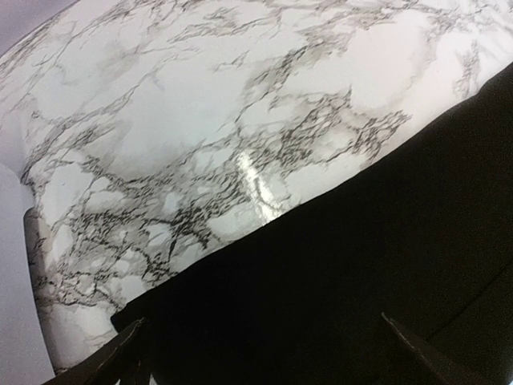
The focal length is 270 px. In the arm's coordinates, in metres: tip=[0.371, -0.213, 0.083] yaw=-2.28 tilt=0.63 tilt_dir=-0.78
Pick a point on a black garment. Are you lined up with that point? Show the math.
Black garment: at (409, 241)
Where the gripper would land, going straight down: (259, 303)
Error right in the image ≈ 0.108 m
Error up in the image ≈ 0.036 m
Image right, in the arm's axes = (cos(yaw), sin(yaw)) = (cos(-2.28), sin(-2.28)) = (-0.651, -0.759)
Image up, in the arm's axes = (-sin(yaw), cos(yaw)) = (0.759, -0.651)
Move = error right × image right + error up × image up = 0.108 × (-0.651, -0.759) + 0.036 × (0.759, -0.651) = (-0.043, -0.105) m
Target = tip + move = (0.371, -0.213) + (-0.043, -0.105) = (0.328, -0.318) m
Length of the move = √((-0.043)² + (-0.105)²) = 0.113 m
Lined up (within 0.02 m)? 0.113 ≥ 0.02, so no
